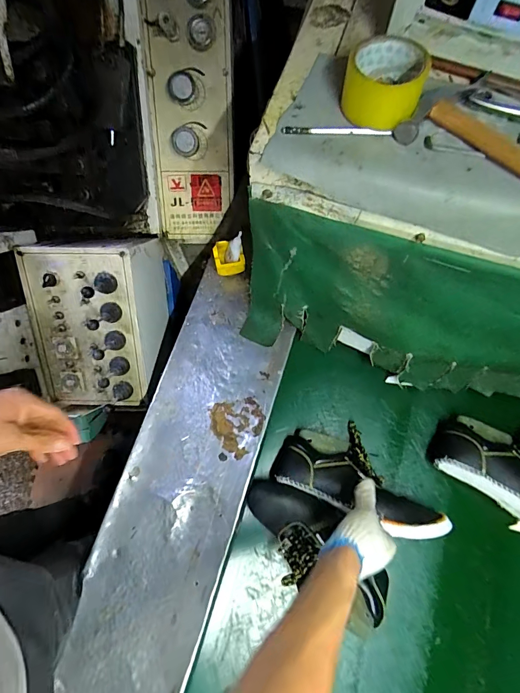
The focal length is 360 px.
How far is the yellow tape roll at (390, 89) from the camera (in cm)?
42.0
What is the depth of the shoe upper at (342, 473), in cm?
62.4
